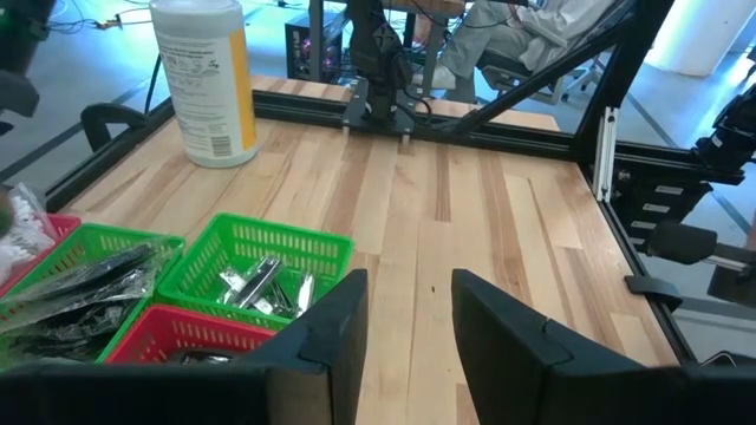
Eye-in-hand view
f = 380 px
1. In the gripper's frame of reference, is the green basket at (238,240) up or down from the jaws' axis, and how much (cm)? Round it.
In the gripper's frame, the vertical correction needed to align with the green basket at (238,240) is 11cm down.
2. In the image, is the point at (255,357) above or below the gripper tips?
The point at (255,357) appears below the gripper tips in the image.
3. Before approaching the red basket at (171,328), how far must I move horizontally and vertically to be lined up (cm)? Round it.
The horizontal and vertical correction to target the red basket at (171,328) is 19cm left and 14cm down.
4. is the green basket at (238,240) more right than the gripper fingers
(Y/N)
N
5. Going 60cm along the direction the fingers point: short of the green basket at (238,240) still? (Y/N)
N
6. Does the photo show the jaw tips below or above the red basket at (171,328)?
The jaw tips appear above the red basket at (171,328) in the photo.
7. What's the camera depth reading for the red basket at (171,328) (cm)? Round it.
The depth at the red basket at (171,328) is 32cm.
